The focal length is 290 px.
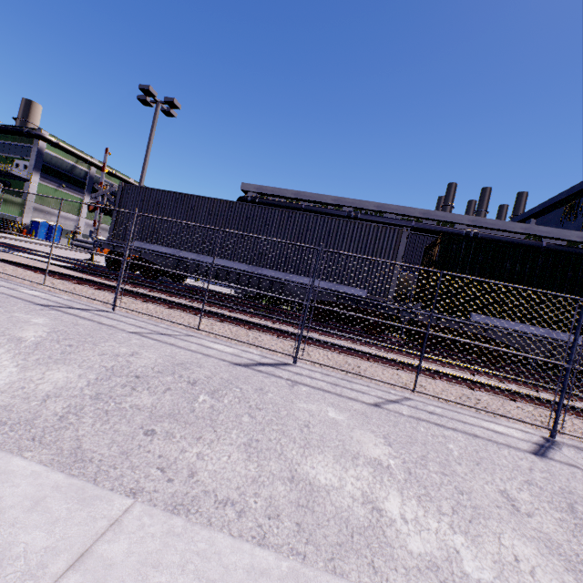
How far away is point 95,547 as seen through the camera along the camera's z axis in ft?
3.92

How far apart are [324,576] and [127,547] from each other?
0.86 m

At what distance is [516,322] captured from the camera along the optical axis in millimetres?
9227

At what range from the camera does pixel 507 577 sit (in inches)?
80.7

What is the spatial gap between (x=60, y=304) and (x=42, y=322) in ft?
5.56

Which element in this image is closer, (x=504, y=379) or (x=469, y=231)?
(x=504, y=379)

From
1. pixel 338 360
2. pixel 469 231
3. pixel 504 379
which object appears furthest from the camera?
pixel 469 231

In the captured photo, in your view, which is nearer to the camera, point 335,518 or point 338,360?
point 335,518

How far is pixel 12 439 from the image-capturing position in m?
2.35

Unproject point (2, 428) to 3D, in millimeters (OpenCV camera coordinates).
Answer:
(-2428, 1151, 2447)

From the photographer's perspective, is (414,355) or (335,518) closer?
(335,518)

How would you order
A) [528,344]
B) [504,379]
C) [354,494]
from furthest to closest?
[528,344]
[504,379]
[354,494]

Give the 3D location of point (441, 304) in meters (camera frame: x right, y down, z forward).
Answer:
(5.02, 0.44, 9.77)

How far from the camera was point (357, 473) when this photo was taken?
267 cm

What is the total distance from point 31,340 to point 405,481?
4791mm

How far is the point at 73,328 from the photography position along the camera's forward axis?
4.54m

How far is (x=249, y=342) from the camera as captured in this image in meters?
5.57

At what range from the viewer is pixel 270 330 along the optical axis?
6824 mm

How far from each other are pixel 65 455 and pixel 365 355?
5.27m

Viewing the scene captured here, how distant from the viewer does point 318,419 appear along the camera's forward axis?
3254 millimetres

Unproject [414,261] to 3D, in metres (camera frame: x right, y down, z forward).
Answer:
(8.03, -1.94, 19.11)

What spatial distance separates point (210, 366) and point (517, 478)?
12.9ft

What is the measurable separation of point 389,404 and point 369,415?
2.41ft
